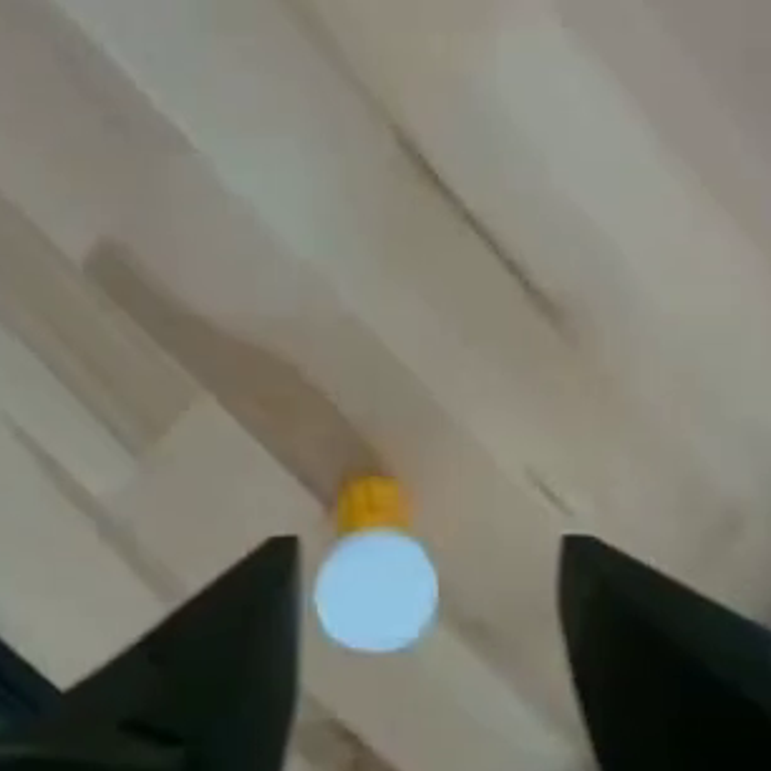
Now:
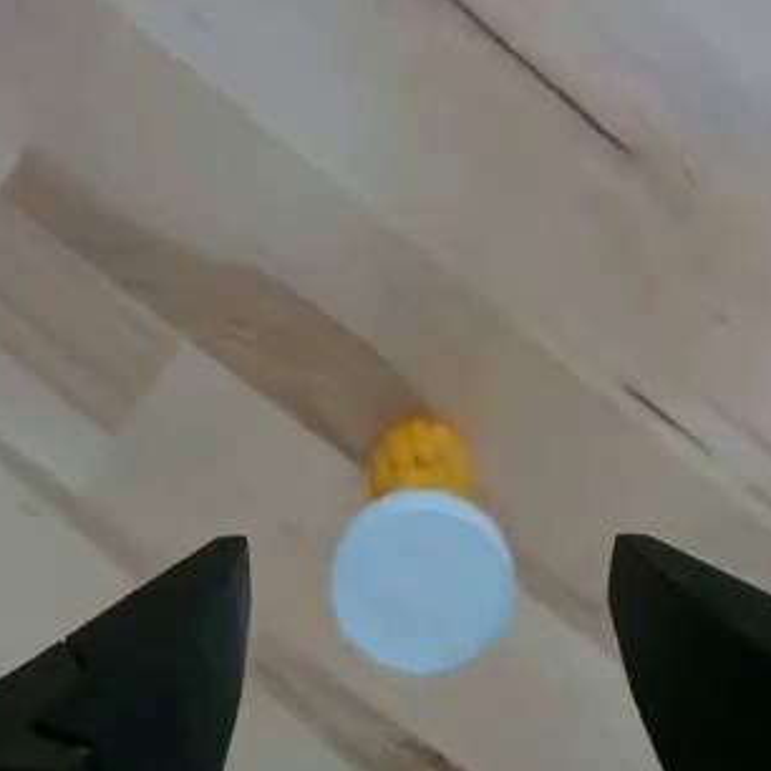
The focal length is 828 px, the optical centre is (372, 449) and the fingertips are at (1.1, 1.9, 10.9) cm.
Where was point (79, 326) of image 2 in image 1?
[124, 371]
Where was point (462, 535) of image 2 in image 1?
[409, 561]
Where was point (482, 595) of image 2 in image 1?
[417, 603]
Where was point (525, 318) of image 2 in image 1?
[462, 413]
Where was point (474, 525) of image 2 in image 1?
[418, 556]
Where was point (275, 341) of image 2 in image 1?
[274, 403]
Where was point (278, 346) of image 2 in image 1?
[275, 407]
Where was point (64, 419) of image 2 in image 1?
[99, 441]
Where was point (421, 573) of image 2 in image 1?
[378, 584]
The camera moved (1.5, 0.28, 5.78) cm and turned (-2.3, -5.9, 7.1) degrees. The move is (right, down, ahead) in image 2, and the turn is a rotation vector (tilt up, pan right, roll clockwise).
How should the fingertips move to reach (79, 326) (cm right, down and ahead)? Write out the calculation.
Match in image 1: (124, 371)
Lens distortion: small
With the camera's turn undone = (124, 371) rotated by (2.3, 5.9, -7.1) degrees = (204, 365)
Shift in x = 204 − 79 = 125 px
Pixels from centre = 204 − 372 = -168 px
Depth = (focal length × move right − pixels from centre × move ahead) / shift = (828 × 1.5 − (-168) × 5.78) / 125 = (1242 − (-971.04)) / 125 = 2213.04 / 125 = 17.7 cm
Right of the camera = (x − centre x) × depth / focal length = (79 − 372) × 17.7 / 828 = -6.3 cm
Down from the camera = (y − centre y) × depth / focal length = (326 − 449) × 17.7 / 828 = -2.6 cm
From the fingertips = (right, down, depth) − fingertips = (-6.3, -2.6, 17.7) − (1.1, 1.9, 10.9) = (-7.4, -4.5, 6.8) cm
If I closed now, would that point be between the fingertips? no
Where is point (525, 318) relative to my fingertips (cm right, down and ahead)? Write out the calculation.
Match in image 1: (462, 413)
Lens distortion: small
With the camera's turn undone = (462, 413) rotated by (2.3, 5.9, -7.1) degrees = (542, 362)
Shift in y = 362 − 318 = 44 px
Pixels from centre = 362 − 449 = -87 px
Depth = (focal length × move down − pixels from centre × move ahead) / shift = (828 × 0.28 − (-87) × 5.78) / 44 = (231.84 − (-502.86)) / 44 = 734.7 / 44 = 16.7 cm
Right of the camera = (x − centre x) × depth / focal length = (525 − 372) × 16.7 / 828 = 3.1 cm
Down from the camera = (y − centre y) × depth / focal length = (318 − 449) × 16.7 / 828 = -2.6 cm
From the fingertips = (right, down, depth) − fingertips = (3.1, -2.6, 16.7) − (1.1, 1.9, 10.9) = (2.0, -4.5, 5.8) cm
If I closed now, would that point be between the fingertips? no
